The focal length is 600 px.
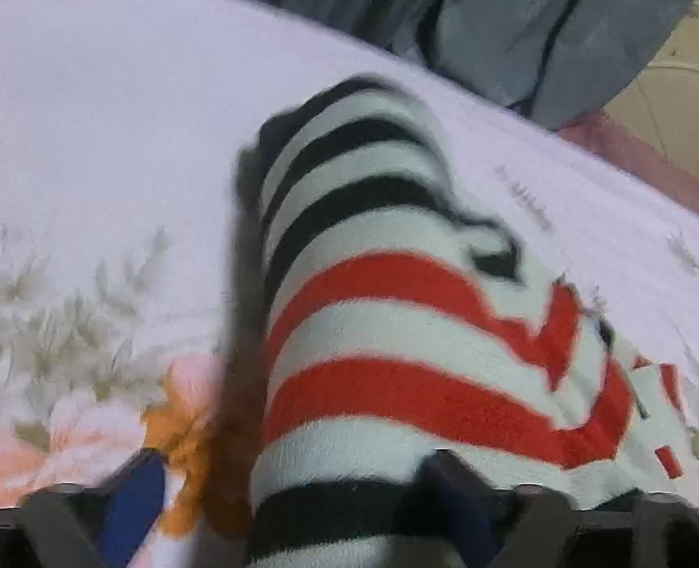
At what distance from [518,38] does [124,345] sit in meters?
1.421

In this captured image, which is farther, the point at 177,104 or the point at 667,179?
the point at 667,179

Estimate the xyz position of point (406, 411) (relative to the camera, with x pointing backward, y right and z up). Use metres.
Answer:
(-0.150, 0.015, -0.032)

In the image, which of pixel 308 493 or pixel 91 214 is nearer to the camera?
pixel 308 493

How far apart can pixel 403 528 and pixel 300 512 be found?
0.079 feet

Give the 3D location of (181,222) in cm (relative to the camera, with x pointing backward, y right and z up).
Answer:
(-24.1, -6.9, 2.6)

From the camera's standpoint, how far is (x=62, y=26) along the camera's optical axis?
304 millimetres

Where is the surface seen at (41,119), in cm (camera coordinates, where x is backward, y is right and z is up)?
(-24.2, -13.9, 7.8)

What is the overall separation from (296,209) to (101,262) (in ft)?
0.248

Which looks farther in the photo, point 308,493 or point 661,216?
point 661,216

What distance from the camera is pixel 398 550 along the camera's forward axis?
12.3 centimetres

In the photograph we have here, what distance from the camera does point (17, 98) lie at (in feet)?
0.797

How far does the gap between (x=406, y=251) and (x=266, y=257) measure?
61mm

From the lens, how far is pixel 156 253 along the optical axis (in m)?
0.222

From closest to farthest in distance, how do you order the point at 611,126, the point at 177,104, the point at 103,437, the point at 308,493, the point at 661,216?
the point at 308,493 → the point at 103,437 → the point at 177,104 → the point at 661,216 → the point at 611,126

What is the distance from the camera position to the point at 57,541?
0.075 meters

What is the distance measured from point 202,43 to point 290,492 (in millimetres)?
317

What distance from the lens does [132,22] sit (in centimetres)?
34.2

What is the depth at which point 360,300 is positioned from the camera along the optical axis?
182 mm

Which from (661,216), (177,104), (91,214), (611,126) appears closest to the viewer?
(91,214)

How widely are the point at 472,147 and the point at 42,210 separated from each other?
32.6cm

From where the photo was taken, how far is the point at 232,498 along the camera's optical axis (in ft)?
0.566

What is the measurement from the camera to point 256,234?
258 millimetres
